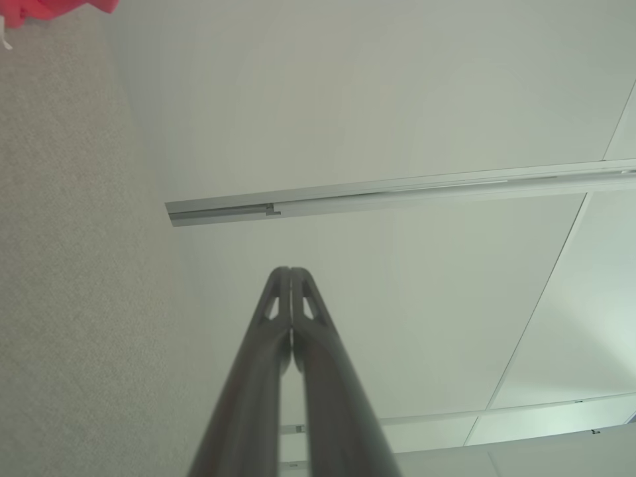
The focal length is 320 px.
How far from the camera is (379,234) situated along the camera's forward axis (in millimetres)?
826

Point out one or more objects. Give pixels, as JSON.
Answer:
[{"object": "garment", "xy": [38, 10]}]

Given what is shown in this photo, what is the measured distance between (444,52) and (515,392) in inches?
48.00

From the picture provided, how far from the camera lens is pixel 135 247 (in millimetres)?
304

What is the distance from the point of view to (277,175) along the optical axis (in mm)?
701

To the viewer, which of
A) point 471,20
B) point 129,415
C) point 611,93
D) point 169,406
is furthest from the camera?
point 611,93

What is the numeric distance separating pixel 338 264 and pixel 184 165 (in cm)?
44.1

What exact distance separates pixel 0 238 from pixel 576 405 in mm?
1831

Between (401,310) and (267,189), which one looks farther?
(401,310)

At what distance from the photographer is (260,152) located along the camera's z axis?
0.668m

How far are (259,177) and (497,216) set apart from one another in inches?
23.18

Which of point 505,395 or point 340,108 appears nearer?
point 340,108

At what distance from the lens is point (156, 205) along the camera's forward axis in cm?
38.2

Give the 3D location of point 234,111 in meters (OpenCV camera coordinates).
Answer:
(-0.160, -0.243, 0.618)

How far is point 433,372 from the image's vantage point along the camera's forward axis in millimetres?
1131

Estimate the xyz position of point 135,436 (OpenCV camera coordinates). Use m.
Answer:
(-0.154, 0.168, 0.252)

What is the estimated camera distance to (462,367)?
3.697 feet

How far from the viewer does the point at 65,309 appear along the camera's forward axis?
7.61 inches
